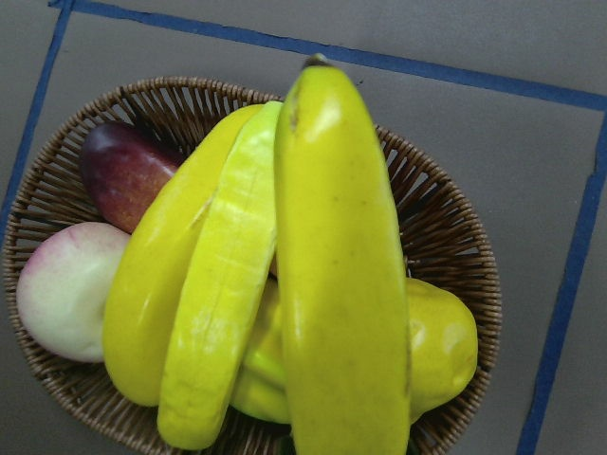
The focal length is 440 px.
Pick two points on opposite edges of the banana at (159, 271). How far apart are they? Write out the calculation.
Real size ≈ 14.2 cm
Endpoints: (118, 390), (208, 135)
Size in the image = sqrt((208 - 118)^2 + (390 - 135)^2) = 270 px
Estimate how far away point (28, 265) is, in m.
0.245
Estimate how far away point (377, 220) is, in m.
0.139
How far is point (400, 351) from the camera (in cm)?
13.9
